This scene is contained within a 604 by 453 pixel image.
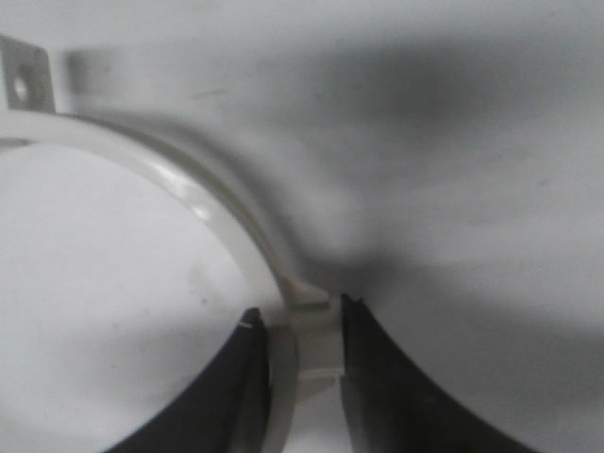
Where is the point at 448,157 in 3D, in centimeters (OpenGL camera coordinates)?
(4.1, 1.6, -12.9)

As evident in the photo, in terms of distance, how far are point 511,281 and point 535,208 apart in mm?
22

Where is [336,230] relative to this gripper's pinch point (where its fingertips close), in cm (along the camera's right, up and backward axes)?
(0.8, 2.8, -1.7)

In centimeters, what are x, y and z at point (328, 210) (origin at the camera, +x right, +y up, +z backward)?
(0.8, 0.1, -13.2)

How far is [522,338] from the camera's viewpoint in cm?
13.6

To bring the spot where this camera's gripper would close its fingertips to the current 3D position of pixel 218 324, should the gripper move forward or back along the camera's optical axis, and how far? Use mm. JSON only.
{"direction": "forward", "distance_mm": 22}

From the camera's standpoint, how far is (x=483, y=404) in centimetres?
14.0

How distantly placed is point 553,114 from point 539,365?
7.2 centimetres

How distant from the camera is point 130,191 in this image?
13.3cm

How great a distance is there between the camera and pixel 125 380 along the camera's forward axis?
143 millimetres

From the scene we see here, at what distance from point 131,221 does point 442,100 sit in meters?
0.093

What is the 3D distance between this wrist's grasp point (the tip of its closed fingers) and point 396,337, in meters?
0.033

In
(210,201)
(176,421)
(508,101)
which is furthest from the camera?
(508,101)

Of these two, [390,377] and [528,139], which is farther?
[528,139]

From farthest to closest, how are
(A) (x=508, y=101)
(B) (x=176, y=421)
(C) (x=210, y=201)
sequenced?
(A) (x=508, y=101) → (C) (x=210, y=201) → (B) (x=176, y=421)

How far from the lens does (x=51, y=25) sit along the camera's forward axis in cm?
12.6

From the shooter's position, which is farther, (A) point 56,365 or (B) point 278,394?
(A) point 56,365

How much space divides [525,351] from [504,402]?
0.017m

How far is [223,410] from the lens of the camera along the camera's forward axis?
0.072m

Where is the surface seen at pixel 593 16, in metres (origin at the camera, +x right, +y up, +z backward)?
(0.076, 0.052, -0.121)

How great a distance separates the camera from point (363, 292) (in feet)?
0.444

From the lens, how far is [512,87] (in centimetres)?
12.5

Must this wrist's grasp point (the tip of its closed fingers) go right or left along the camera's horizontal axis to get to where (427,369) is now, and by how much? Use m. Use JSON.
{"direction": "right", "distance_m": 0.035}

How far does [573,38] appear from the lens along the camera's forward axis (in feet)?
0.402

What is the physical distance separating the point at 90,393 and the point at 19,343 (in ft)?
0.086

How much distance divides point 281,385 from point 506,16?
0.109 metres
